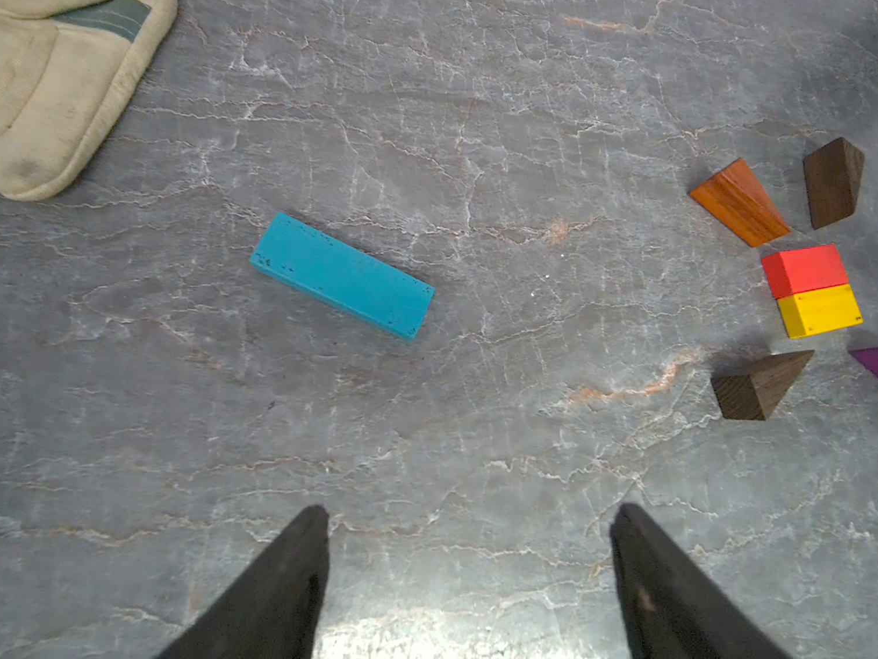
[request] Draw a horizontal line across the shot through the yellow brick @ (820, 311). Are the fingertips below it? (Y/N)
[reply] Y
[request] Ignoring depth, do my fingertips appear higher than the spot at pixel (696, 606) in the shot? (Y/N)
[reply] Y
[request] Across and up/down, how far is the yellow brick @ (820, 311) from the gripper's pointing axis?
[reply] right 0.256 m and down 0.043 m
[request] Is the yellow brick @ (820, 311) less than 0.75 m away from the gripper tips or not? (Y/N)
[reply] Y
